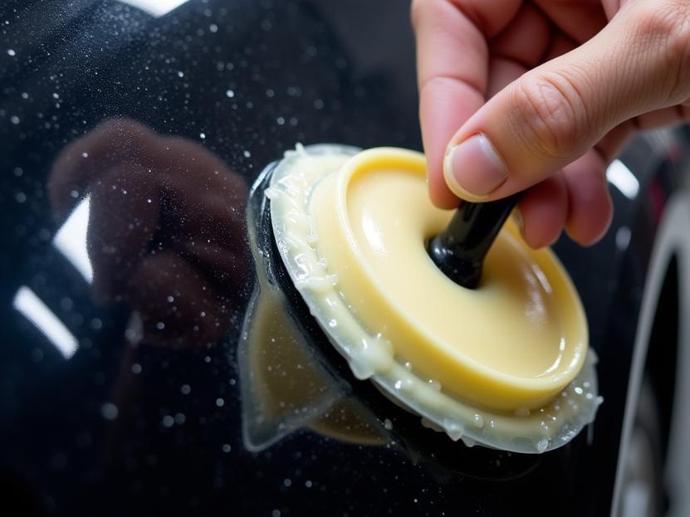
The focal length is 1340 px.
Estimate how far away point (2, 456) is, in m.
0.255
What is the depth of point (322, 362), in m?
0.301
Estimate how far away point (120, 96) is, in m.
0.312
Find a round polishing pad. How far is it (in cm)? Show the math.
Position in the image: (423, 311)
Edges: (277, 168), (580, 426)
Apparent size = √((580 - 277)² + (426 - 168)²) = 398 px
Physical size ≈ 9.6 cm
Depth = focal length × physical size / apparent size = 1340 × 9.6 / 398 = 32.3 cm
